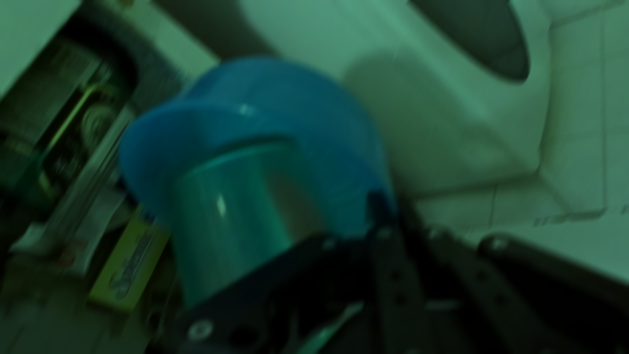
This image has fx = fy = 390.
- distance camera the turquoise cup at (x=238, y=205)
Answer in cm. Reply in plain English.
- 15.6 cm from the camera.
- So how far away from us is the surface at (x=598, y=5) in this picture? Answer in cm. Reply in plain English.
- 48.9 cm.
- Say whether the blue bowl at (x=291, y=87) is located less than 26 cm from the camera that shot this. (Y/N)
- Y
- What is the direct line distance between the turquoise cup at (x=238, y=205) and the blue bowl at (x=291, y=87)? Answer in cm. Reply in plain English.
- About 5.2 cm, straight-line.
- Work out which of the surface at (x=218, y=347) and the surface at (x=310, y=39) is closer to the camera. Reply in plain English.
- The surface at (x=218, y=347) is in front.
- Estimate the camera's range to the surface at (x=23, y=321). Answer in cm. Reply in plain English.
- That's 38.6 cm.
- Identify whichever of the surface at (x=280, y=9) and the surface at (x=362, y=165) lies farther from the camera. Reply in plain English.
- Probably the surface at (x=280, y=9).
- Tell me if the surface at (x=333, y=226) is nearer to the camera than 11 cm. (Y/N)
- N
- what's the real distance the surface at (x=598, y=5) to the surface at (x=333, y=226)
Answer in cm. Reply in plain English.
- I get 52.2 cm.
